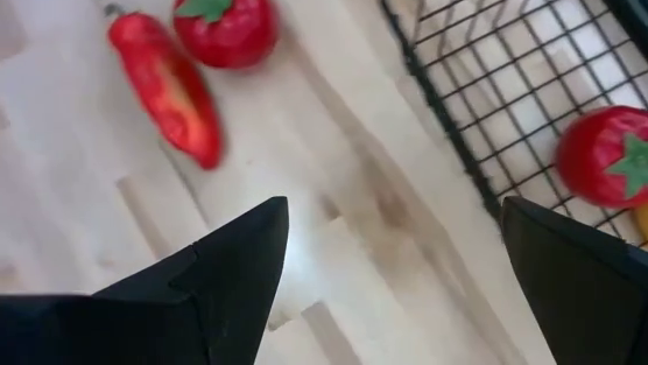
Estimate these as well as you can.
**Question:** How far does the pepper seen at (x=168, y=86) lie from the point of view of this shot?
a: 25.9 cm
b: 39.2 cm
**Answer:** a

**Question:** Tell me the width of the pepper seen at (x=168, y=86) in the real world.
a: 9.6 cm
b: 4.5 cm
**Answer:** b

**Question:** I need the length of the pepper seen at (x=168, y=86).
a: 21.2 cm
b: 12.3 cm
**Answer:** b

**Question:** Give me the range from the camera to the tomato seen at (x=613, y=155).
a: 23.2 cm
b: 71.8 cm
c: 40.8 cm
**Answer:** a

**Question:** How long would a straight line from the tomato seen at (x=613, y=155) to the pepper seen at (x=168, y=86) be?
a: 41.2 cm
b: 81.5 cm
c: 58.0 cm
d: 29.3 cm
**Answer:** d

